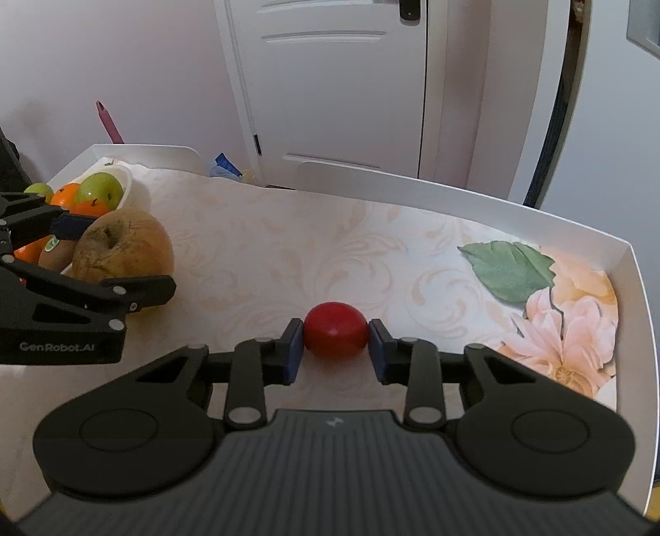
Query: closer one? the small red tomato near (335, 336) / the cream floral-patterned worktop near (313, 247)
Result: The nearer to the camera, of the small red tomato near (335, 336) and the cream floral-patterned worktop near (313, 247), is the small red tomato.
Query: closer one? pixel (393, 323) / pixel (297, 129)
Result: The nearer to the camera, of pixel (393, 323) and pixel (297, 129), is pixel (393, 323).
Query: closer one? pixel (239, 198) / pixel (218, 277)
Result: The nearer to the camera, of pixel (239, 198) and pixel (218, 277), is pixel (218, 277).
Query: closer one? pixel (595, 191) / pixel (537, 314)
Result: The nearer to the camera, of pixel (595, 191) and pixel (537, 314), is pixel (537, 314).
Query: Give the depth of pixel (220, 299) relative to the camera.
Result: The distance from the camera to pixel (220, 299) is 19.2 centimeters.
